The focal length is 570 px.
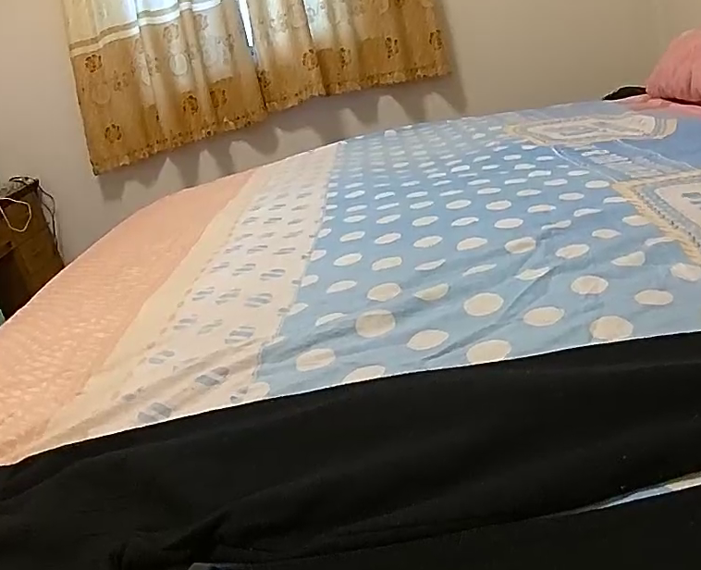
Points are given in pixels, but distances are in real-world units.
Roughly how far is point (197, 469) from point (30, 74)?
255.0 cm

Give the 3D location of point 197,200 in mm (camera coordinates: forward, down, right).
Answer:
(1323, -210, -367)

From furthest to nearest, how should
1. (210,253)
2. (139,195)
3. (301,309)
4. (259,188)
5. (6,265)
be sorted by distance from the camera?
(139,195) > (6,265) > (259,188) > (210,253) > (301,309)

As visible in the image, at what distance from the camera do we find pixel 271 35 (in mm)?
2093

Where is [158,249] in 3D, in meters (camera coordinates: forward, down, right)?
(0.967, -0.073, -0.339)

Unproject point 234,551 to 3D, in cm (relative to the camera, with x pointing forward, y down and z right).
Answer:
(26.2, 13.0, -6.3)

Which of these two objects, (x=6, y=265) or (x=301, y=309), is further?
(x=6, y=265)

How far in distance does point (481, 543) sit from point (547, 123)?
43.80 inches

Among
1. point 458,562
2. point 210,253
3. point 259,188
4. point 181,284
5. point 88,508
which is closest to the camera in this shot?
point 458,562

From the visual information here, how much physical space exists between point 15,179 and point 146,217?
1.464m

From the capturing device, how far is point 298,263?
669 mm

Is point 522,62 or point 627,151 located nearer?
point 627,151

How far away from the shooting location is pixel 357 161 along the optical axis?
1.194 meters

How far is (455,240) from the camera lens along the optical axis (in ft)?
1.977

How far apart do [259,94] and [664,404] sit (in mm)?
2158

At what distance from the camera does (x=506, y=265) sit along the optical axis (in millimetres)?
510

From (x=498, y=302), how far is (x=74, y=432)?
0.380 m

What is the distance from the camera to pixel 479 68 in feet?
7.057

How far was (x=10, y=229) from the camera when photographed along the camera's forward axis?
2.077m

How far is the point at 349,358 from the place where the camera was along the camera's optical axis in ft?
1.420

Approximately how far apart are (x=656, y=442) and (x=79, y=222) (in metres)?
2.617

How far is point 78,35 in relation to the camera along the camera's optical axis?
81.93 inches

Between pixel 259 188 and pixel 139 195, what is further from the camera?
pixel 139 195
